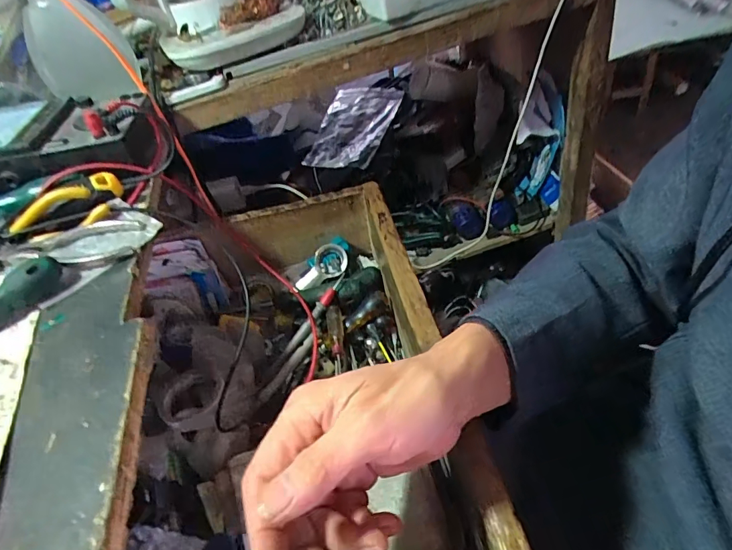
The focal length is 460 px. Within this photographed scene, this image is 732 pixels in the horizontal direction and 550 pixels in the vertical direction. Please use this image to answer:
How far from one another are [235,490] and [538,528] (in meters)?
0.259

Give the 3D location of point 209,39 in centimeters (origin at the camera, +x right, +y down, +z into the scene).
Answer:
(-17.1, -25.7, 50.7)

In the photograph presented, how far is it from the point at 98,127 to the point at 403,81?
653mm

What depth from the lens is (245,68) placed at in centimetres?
51.4

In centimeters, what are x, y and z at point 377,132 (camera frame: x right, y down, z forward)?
(2.2, -27.1, 88.1)

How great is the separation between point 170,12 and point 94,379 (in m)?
0.433

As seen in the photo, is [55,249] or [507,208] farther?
[507,208]

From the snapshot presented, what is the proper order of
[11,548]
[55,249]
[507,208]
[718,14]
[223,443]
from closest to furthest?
1. [11,548]
2. [55,249]
3. [223,443]
4. [507,208]
5. [718,14]

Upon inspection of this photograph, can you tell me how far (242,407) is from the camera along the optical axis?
426 millimetres

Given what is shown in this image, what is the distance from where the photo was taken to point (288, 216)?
50.6 centimetres

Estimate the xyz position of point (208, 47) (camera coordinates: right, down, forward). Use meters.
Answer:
(-0.168, -0.242, 0.493)

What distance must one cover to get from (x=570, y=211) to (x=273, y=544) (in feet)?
2.344

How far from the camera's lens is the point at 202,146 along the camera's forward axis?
78.3 centimetres

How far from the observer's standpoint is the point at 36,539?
8.49 inches

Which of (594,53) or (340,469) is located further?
(594,53)

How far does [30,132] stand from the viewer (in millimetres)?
426

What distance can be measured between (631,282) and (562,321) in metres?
0.077

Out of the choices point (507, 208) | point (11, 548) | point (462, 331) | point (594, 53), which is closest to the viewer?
point (11, 548)

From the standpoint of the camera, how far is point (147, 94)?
1.546ft

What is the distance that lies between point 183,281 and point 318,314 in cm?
15.6

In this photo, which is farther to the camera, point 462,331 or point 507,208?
point 507,208

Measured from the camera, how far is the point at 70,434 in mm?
252

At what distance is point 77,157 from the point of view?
16.04 inches
